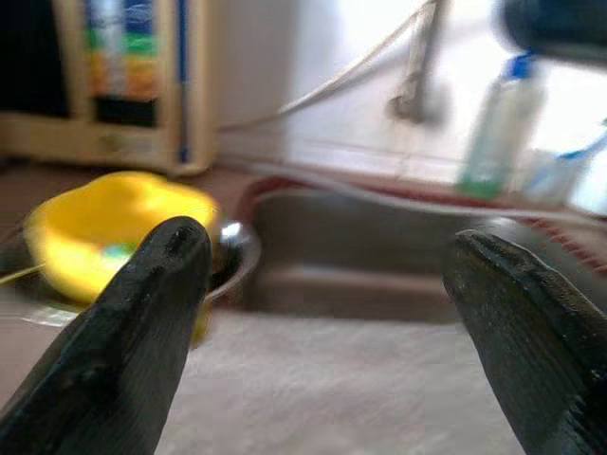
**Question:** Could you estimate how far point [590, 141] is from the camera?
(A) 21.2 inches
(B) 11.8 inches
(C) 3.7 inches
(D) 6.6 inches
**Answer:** A

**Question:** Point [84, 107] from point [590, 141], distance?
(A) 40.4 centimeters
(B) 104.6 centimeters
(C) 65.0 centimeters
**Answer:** C

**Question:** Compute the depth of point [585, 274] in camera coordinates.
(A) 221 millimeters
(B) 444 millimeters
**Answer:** B

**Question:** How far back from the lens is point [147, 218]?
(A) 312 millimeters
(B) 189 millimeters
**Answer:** A

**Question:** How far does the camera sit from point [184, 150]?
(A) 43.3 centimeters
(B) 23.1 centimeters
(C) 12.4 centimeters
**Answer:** A

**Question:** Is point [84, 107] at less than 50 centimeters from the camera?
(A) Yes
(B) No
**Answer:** A

